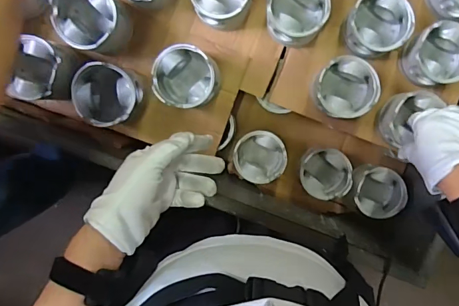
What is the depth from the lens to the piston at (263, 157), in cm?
72.9
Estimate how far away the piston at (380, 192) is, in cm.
73.4
